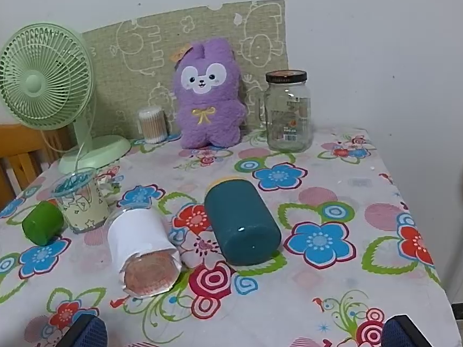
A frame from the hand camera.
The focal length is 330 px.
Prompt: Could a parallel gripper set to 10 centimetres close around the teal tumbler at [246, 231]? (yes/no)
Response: yes

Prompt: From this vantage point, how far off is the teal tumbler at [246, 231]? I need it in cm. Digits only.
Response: 32.3

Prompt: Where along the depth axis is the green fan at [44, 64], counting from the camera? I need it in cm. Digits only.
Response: 45.7

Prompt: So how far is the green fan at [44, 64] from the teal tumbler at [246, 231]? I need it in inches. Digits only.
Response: 18.8

